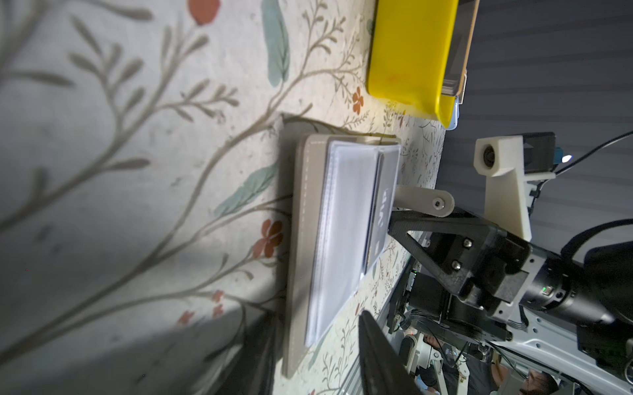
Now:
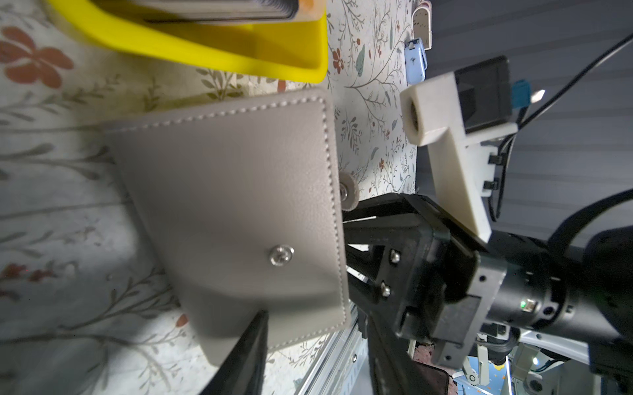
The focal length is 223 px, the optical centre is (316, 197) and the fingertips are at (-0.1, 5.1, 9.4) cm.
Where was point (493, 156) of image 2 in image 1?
[533, 191]
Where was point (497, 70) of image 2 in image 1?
[548, 140]
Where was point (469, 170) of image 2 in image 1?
[525, 195]
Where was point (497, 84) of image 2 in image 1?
[547, 148]
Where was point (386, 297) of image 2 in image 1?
[457, 270]
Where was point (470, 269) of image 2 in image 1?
[523, 255]
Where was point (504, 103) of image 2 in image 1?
[549, 160]
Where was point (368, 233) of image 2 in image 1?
[451, 225]
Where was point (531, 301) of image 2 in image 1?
[549, 287]
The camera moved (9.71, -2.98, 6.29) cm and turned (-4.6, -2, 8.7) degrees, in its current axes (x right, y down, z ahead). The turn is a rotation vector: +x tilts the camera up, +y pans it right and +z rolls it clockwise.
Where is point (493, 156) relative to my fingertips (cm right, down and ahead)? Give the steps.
Same point in image 1: (533, 191)
Lens distortion: small
With the camera's turn undone = (533, 191) rotated by (4.6, 2, -8.7) degrees = (546, 137)
Parallax in x = 546 - 493 = 53 px
Pixels from centre = 546 - 316 = 230 px
Depth = (focal length * move right - pixels from centre * move ahead) / parallax = (223 * 9.71 - 230 * 6.29) / 53 = (2165.33 - 1446.7) / 53 = 718.63 / 53 = 13.6 cm
Right of the camera = (x - centre x) * depth / focal length = (493 - 316) * 13.6 / 223 = 10.8 cm
Down from the camera = (y - centre y) * depth / focal length = (156 - 197) * 13.6 / 223 = -2.5 cm
From the fingertips = (right, down, depth) - fingertips = (10.8, -2.5, 13.6) - (-0.1, 5.1, 9.4) = (10.9, -7.6, 4.2) cm
Between the fingers? no
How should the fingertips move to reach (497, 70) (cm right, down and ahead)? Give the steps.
Same point in image 1: (548, 140)
Lens distortion: small
With the camera's turn undone = (548, 140) rotated by (4.6, 2, -8.7) degrees = (559, 80)
Parallax in x = 559 - 497 = 62 px
Pixels from centre = 559 - 316 = 243 px
Depth = (focal length * move right - pixels from centre * move ahead) / parallax = (223 * 9.71 - 243 * 6.29) / 62 = (2165.33 - 1528.47) / 62 = 636.86 / 62 = 10.3 cm
Right of the camera: about 8.4 cm
Down from the camera: about -5.5 cm
From the fingertips = (right, down, depth) - fingertips = (8.4, -5.5, 10.3) - (-0.1, 5.1, 9.4) = (8.5, -10.6, 0.9) cm
Between the fingers? no
